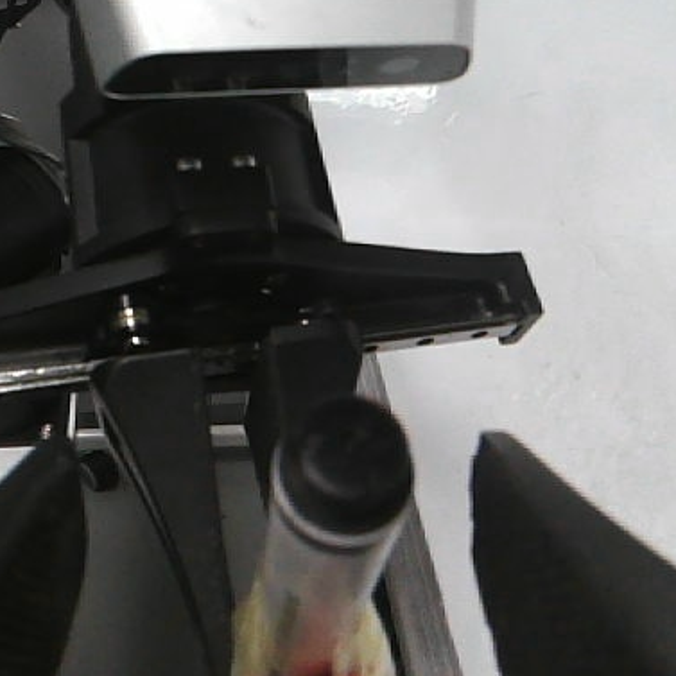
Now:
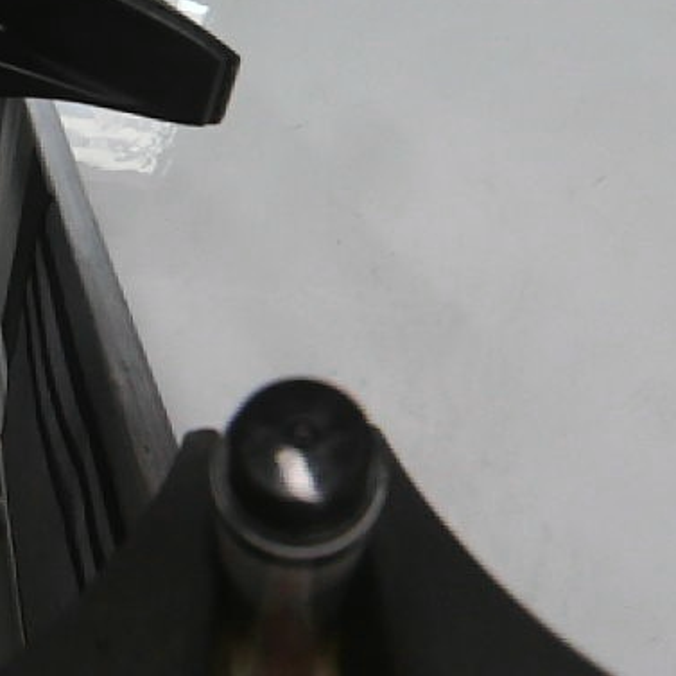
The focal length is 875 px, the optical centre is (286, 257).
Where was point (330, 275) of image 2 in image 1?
[551, 257]
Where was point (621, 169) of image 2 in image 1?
out of view
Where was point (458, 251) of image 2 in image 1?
out of view
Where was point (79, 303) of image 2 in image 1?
hidden
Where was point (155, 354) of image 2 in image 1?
hidden
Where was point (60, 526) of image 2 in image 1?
hidden
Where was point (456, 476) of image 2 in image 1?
[666, 482]
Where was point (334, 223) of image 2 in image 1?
[558, 200]
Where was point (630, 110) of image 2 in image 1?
out of view
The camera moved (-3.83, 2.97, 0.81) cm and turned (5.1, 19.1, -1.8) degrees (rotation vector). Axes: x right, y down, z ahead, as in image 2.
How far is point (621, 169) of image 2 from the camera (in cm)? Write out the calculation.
Same point in image 1: out of view, so can't triangulate
Depth: about 37.5 cm
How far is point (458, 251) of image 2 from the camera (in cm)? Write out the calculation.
Same point in image 1: out of view, so can't triangulate
Depth: about 38.3 cm
